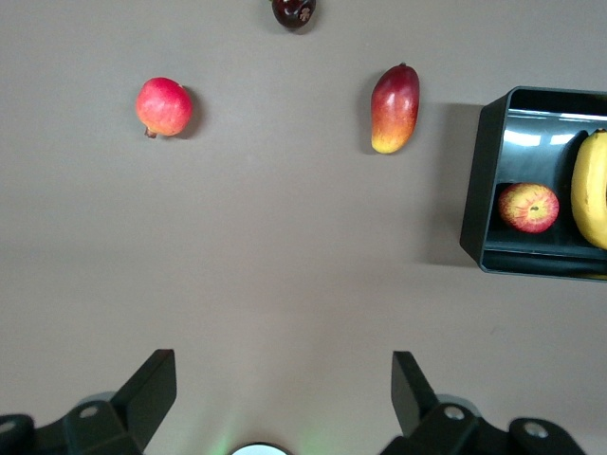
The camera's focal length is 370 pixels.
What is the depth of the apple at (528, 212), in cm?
53.3
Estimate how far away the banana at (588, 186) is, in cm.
54.3
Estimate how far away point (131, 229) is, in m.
0.61
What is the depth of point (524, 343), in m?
0.62
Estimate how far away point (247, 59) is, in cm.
55.2
